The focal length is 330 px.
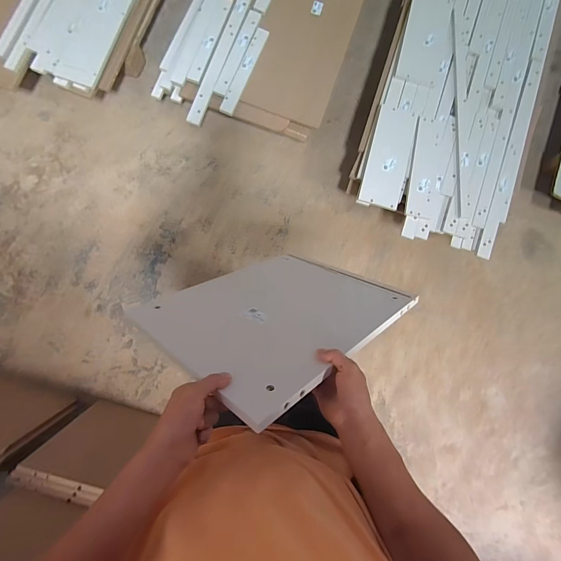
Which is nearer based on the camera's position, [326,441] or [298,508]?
[298,508]

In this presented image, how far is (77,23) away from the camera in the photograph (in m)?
1.247

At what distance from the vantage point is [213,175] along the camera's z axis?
4.786ft

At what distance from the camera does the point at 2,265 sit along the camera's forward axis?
1.421 m

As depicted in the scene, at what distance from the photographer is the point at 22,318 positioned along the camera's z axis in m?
1.427

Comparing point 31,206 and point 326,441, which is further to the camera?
point 31,206

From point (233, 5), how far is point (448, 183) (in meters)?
1.110

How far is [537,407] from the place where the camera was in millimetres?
1428

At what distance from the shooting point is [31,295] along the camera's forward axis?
142.1 cm

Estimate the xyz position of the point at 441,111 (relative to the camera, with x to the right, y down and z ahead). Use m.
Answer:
(0.654, -0.688, 1.292)

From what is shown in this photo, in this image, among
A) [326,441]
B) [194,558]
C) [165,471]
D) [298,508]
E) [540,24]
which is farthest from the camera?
[540,24]

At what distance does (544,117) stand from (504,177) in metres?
0.715

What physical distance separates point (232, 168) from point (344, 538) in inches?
54.46

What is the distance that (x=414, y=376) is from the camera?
4.731ft

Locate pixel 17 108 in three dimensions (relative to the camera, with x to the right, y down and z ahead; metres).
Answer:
(-1.111, -0.733, 1.437)

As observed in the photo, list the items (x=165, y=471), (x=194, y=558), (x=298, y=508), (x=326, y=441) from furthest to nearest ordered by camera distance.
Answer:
(x=326, y=441), (x=165, y=471), (x=298, y=508), (x=194, y=558)

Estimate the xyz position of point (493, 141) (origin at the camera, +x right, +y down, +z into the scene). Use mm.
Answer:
(883, -577, 1310)

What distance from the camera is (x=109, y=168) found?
1442 millimetres

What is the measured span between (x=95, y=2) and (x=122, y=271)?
102.5cm

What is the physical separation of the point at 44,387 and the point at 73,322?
1.253 feet

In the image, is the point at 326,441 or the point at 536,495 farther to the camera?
the point at 536,495

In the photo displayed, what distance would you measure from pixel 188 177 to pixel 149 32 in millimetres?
650

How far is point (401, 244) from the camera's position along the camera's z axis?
1.455m
